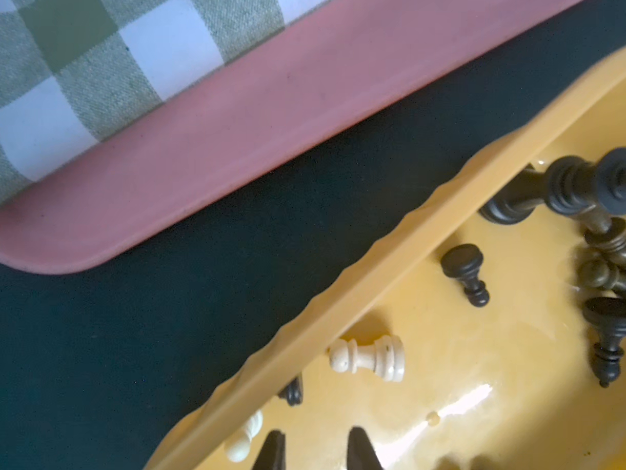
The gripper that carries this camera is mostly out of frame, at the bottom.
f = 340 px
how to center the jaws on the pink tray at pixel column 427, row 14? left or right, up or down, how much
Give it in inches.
1.5 inches to the right; 4.2 inches up
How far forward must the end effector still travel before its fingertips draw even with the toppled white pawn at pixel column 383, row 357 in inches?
1.5 inches
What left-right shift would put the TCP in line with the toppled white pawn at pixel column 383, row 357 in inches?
1.0 inches to the right
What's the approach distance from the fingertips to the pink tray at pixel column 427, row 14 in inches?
3.2 inches
